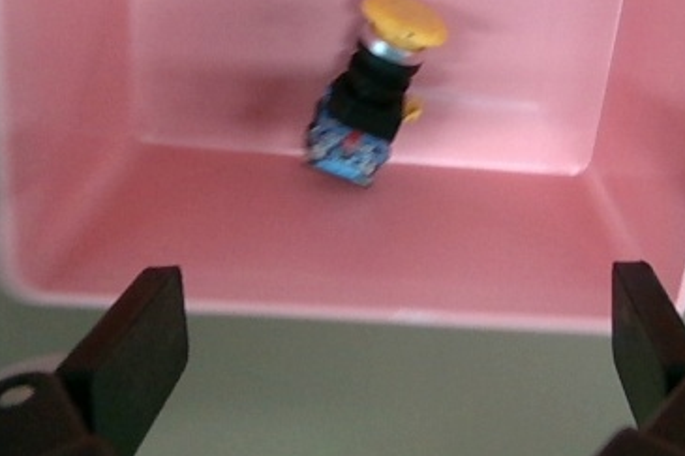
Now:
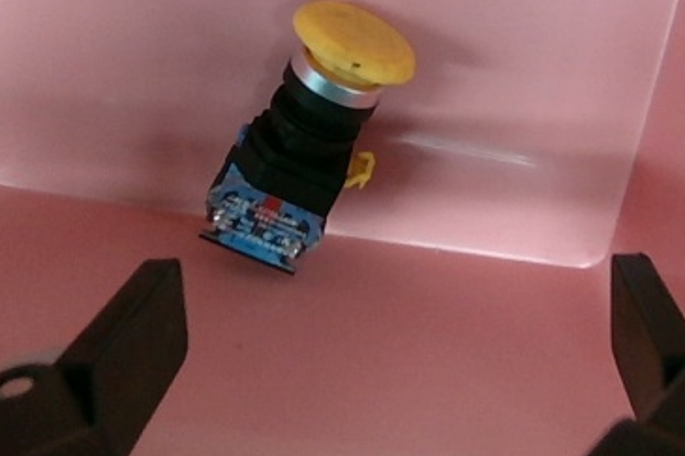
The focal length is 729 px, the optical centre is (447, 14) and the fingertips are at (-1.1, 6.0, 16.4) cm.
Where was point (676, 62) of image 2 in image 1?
[629, 16]
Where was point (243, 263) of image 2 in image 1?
[334, 181]
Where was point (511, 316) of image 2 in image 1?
[524, 208]
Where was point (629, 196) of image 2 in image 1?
[603, 118]
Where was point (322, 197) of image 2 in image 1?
[389, 128]
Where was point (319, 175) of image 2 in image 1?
[386, 113]
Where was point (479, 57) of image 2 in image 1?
[489, 25]
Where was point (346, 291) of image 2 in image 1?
[406, 198]
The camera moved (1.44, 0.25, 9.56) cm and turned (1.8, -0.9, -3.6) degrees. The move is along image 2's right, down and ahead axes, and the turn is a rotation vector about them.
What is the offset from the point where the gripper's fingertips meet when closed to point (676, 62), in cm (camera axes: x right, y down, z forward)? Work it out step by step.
Match in image 1: (629, 16)
Lens distortion: small
Without the rotation = (629, 16) rotated by (-1.8, 0.9, 3.6) degrees = (640, 51)
Parallax in x = 640 - 676 = -36 px
Pixels from centre = 640 - 447 = 193 px
Depth = (focal length * move right - pixels from centre * move ahead) / parallax = (729 * 1.44 - 193 * 9.56) / (-36) = (1049.76 - 1845.08) / (-36) = -795.32 / (-36) = 22.1 cm
Right of the camera = (x - centre x) * depth / focal length = (676 - 447) * 22.1 / 729 = 6.9 cm
Down from the camera = (y - centre y) * depth / focal length = (62 - 14) * 22.1 / 729 = 1.5 cm
From the fingertips = (right, down, depth) - fingertips = (6.9, 1.5, 22.1) - (-1.1, 6.0, 16.4) = (8.0, -4.5, 5.7) cm
If I closed now, would that point be between the fingertips? no
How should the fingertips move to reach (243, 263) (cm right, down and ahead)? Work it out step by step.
Match in image 1: (334, 181)
Lens distortion: small
Without the rotation = (334, 181) rotated by (-1.8, 0.9, 3.6) degrees = (334, 198)
Parallax in x = 334 - 243 = 91 px
Pixels from centre = 334 - 447 = -113 px
Depth = (focal length * move right - pixels from centre * move ahead) / parallax = (729 * 1.44 - (-113) * 9.56) / 91 = (1049.76 - (-1080.28)) / 91 = 2130.04 / 91 = 23.4 cm
Right of the camera = (x - centre x) * depth / focal length = (243 - 447) * 23.4 / 729 = -6.5 cm
Down from the camera = (y - centre y) * depth / focal length = (263 - 14) * 23.4 / 729 = 8.0 cm
From the fingertips = (right, down, depth) - fingertips = (-6.5, 8.0, 23.4) - (-1.1, 6.0, 16.4) = (-5.4, 2.0, 7.0) cm
If I closed now, would that point be between the fingertips? no
